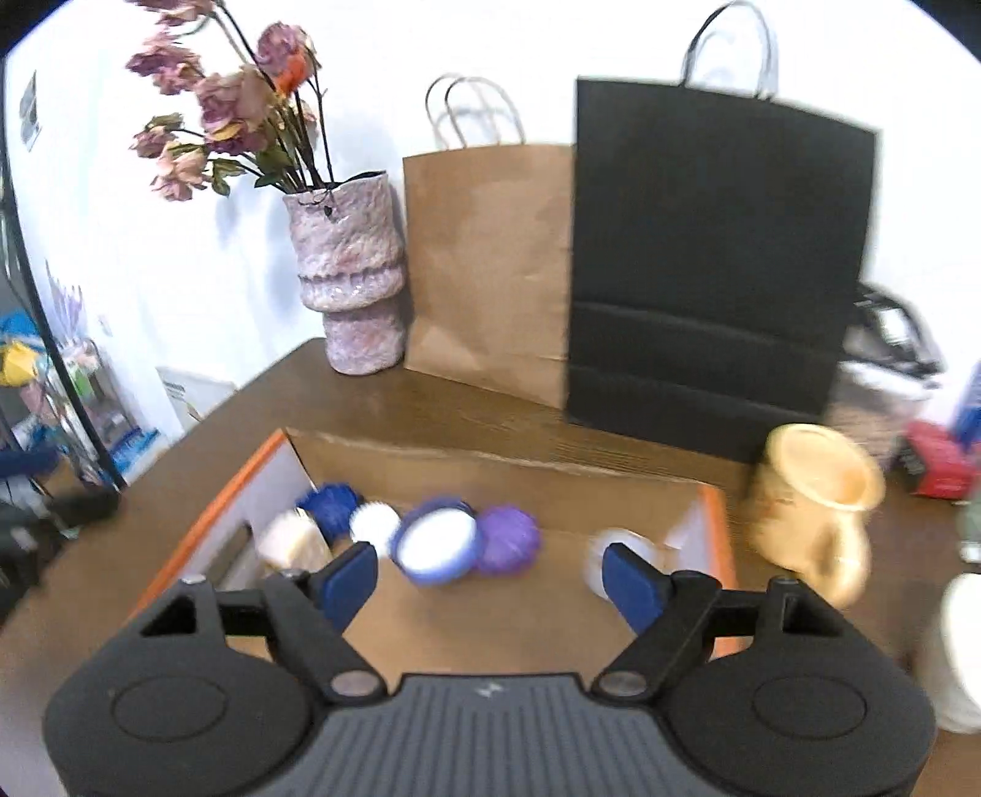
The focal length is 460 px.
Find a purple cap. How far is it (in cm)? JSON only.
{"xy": [509, 538], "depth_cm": 30.6}
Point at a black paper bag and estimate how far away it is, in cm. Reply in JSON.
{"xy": [718, 276], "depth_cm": 31.4}
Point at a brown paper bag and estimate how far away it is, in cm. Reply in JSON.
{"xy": [491, 264], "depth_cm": 43.5}
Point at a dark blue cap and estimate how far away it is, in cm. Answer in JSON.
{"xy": [328, 500], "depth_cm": 34.9}
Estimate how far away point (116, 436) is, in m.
1.349
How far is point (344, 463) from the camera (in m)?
0.353
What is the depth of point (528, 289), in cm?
42.9
